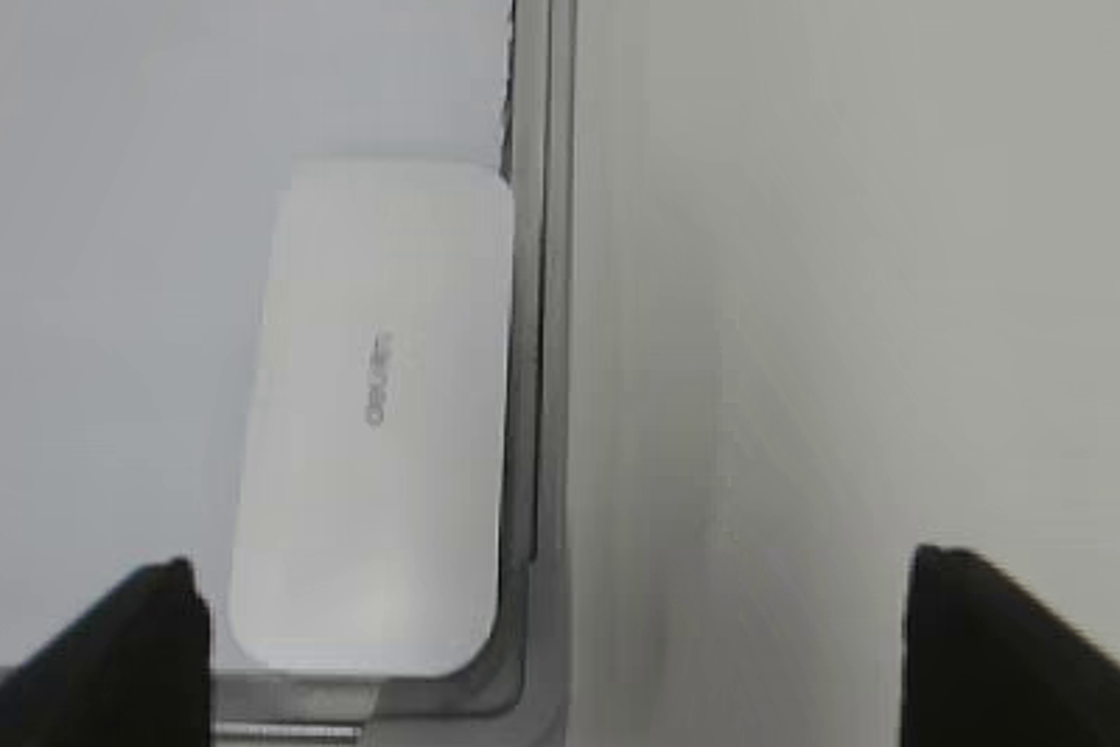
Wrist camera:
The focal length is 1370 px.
width (the white eraser) (cm) = 6.3
